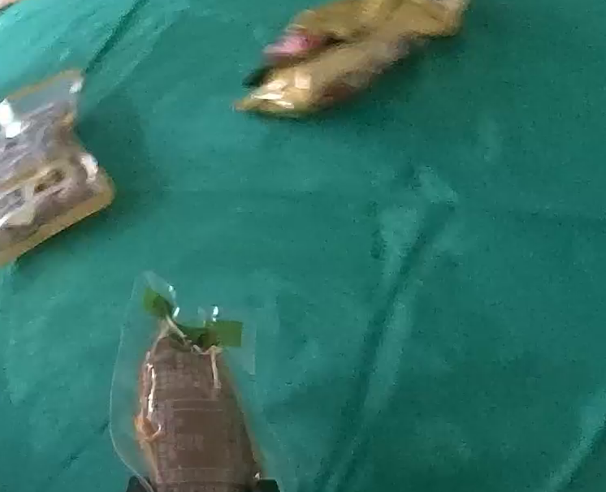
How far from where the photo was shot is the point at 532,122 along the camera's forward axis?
0.21m

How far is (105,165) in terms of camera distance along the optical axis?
0.26 meters

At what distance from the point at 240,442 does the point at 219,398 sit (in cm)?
1.3

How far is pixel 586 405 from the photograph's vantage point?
139 mm

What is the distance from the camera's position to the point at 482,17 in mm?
271

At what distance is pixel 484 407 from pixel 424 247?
0.209 feet

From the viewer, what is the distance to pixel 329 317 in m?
0.17

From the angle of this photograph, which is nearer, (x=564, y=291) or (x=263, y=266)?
(x=564, y=291)

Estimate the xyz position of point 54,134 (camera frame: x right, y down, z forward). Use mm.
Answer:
(-133, -68, 251)

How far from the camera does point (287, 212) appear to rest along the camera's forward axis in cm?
20.8

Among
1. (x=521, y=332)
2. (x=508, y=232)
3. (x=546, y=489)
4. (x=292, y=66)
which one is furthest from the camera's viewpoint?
(x=292, y=66)

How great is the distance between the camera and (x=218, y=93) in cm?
27.1

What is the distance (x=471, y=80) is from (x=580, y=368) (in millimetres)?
151

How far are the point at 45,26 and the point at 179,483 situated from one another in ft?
1.62

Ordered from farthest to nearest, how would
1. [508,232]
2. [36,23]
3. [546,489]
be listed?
[36,23] → [508,232] → [546,489]

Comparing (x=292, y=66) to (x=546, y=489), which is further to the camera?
(x=292, y=66)

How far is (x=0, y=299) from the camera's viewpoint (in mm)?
219

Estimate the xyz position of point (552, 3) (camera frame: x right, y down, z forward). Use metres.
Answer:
(0.171, -0.168, 0.275)

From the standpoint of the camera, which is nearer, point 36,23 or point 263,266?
point 263,266

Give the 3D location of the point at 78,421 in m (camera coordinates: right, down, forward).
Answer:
(-0.086, 0.066, 0.170)

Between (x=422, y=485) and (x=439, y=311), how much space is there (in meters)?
0.06

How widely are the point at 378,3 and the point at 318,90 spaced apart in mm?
82

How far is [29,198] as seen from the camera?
0.747 ft
